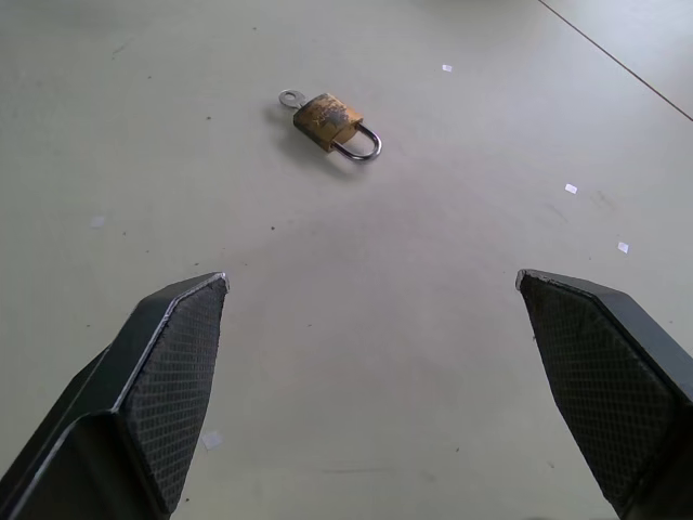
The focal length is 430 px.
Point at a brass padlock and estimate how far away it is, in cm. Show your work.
Pixel: (326, 119)
Edge pixels: (316, 143), (343, 103)
Apparent size = √((343 − 316)² + (143 − 103)²) = 48 px
Real size ≈ 2.4 cm
Depth = focal length × real size / apparent size = 430 × 2.4 / 48 = 21.5 cm
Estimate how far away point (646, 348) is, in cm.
6.4
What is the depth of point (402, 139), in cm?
20.8
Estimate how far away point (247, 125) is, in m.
0.20
